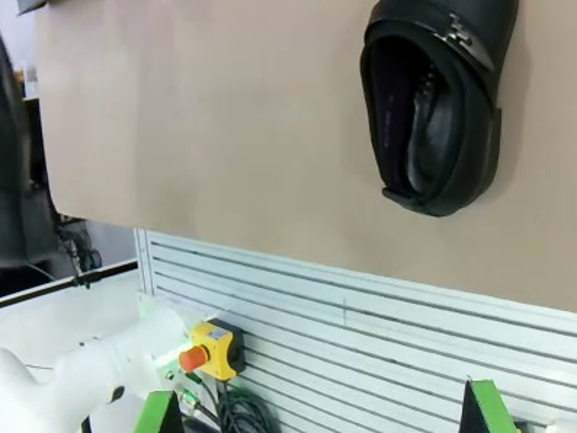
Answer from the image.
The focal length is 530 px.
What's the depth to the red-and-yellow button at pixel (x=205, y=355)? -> 84 centimetres
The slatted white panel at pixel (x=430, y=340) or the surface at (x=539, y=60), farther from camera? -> The slatted white panel at pixel (x=430, y=340)
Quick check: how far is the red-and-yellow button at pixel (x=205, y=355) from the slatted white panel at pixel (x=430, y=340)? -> 39 centimetres
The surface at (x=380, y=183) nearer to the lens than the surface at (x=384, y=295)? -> Yes
